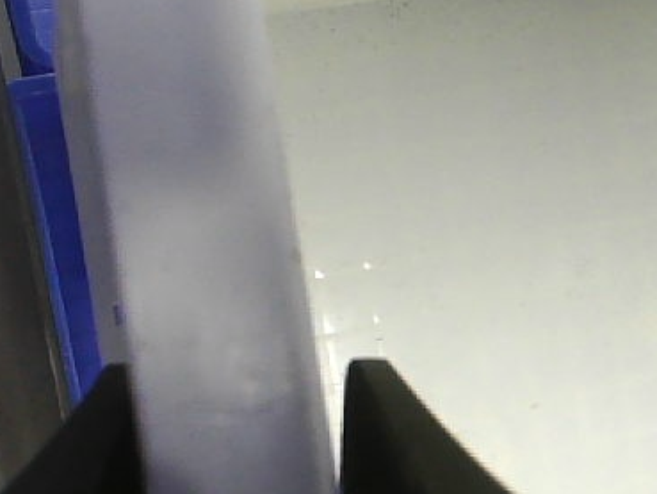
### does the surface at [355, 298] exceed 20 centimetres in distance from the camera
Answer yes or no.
Yes

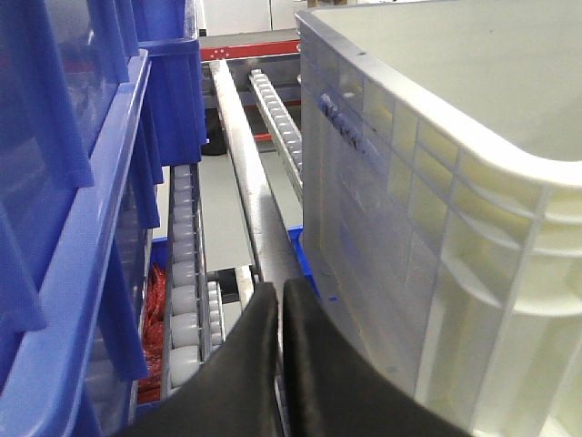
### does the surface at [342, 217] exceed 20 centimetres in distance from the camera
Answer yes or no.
Yes

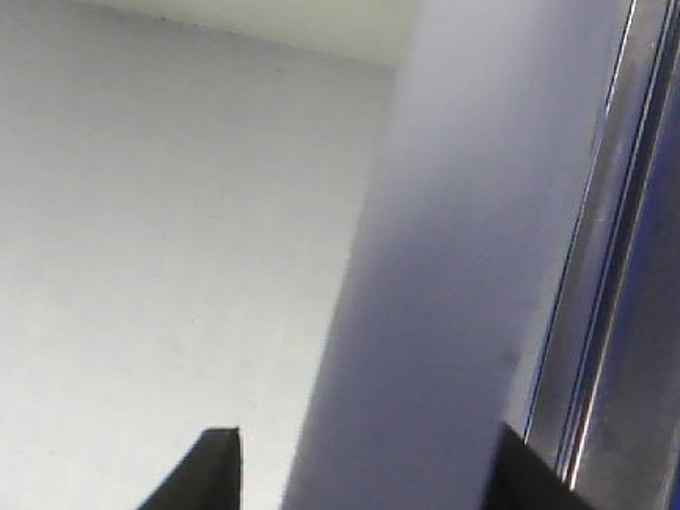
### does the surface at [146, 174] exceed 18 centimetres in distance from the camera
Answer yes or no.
Yes

